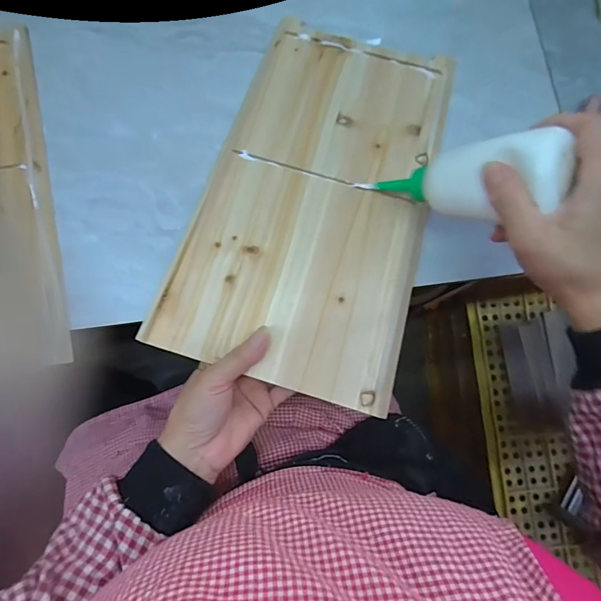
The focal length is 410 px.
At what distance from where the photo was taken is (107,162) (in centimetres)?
42.4

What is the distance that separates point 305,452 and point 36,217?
35.3 centimetres

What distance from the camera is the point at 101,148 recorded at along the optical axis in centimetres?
42.8

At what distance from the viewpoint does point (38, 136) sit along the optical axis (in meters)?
0.424

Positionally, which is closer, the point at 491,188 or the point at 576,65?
the point at 491,188

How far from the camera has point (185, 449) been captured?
329 millimetres

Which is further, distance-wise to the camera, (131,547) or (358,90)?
(358,90)

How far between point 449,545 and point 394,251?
0.244 metres

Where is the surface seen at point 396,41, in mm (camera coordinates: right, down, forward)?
(108, -291, 457)

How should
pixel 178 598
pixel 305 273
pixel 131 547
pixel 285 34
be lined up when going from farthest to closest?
pixel 285 34 > pixel 305 273 > pixel 131 547 > pixel 178 598

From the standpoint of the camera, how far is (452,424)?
37.56 inches

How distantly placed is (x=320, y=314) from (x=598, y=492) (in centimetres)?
25.1

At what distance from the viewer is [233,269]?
1.230 feet

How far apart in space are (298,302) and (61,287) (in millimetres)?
231

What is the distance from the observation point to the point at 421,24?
1.509 feet

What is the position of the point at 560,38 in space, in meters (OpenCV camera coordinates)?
(0.283, -0.285, 0.444)

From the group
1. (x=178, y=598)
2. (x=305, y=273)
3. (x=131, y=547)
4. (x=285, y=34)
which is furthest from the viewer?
(x=285, y=34)

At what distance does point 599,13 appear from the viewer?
44.7 centimetres

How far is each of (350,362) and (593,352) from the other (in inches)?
7.06

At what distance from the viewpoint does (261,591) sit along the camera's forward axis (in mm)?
171

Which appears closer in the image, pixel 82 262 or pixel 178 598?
pixel 178 598

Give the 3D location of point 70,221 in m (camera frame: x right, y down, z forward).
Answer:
(-0.231, -0.079, 0.409)

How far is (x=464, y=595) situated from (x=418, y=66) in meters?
0.443
